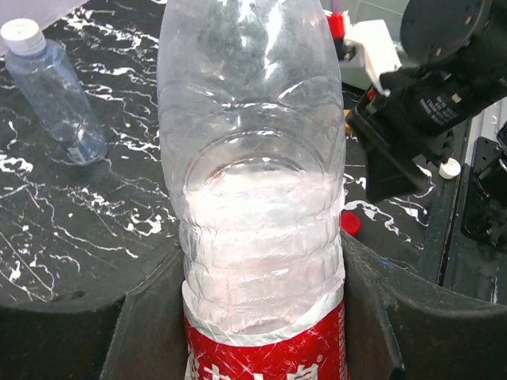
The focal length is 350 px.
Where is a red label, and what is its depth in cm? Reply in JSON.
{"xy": [306, 358], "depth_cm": 9.5}
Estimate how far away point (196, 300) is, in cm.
9.7
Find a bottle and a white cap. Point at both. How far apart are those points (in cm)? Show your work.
Bottle: pixel (40, 67), depth ≈ 32.7 cm
White cap: pixel (21, 30), depth ≈ 31.3 cm
Offset in the image plane ≈ 3.0 cm
Depth offset = 32.7 - 31.3 = 1.4 cm
Straight-line distance = √(offset in the image plane² + depth offset²) = √(3.0² + 1.4²) = 3.3 cm
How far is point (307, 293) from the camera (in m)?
0.095
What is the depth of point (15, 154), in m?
0.448
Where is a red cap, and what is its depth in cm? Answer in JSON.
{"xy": [351, 220], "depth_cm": 44.4}
